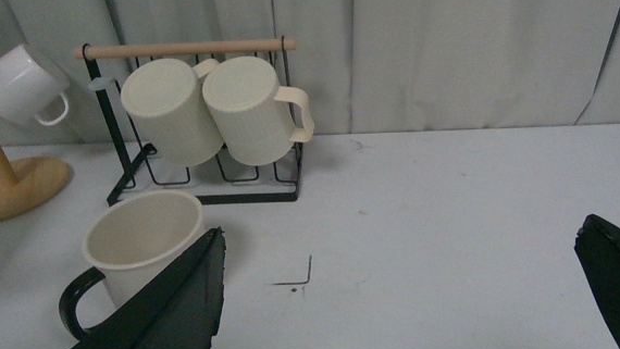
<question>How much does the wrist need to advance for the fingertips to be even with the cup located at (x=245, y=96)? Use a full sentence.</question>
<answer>The cup located at (x=245, y=96) lies ahead of the gripper tips, along the gripper axis, by 11.8 inches.</answer>
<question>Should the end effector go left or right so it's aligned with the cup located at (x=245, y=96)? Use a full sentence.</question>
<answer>In the photo, the cup located at (x=245, y=96) is found to the left of the gripper.</answer>
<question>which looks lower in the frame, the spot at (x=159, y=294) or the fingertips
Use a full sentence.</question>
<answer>The spot at (x=159, y=294) is lower in the frame.</answer>
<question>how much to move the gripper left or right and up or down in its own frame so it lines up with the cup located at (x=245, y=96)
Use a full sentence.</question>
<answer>The sideways and vertical offset from the gripper's axis to the cup located at (x=245, y=96) is 4.2 inches to the left and 4.2 inches down.</answer>
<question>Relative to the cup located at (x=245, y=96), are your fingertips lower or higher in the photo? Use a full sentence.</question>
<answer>The fingertips are lower in the photo.</answer>
